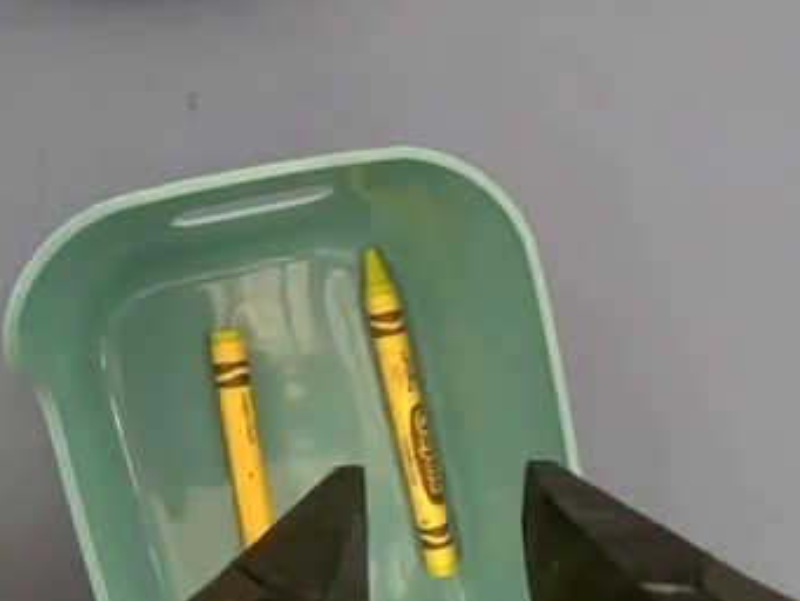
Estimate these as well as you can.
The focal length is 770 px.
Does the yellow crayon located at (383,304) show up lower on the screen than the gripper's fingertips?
no

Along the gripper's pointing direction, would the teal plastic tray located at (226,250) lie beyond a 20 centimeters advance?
no

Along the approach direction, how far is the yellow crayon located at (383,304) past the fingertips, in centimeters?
roughly 9.7 centimeters

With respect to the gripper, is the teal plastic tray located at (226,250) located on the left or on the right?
left

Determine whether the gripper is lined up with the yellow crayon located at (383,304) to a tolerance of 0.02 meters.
yes

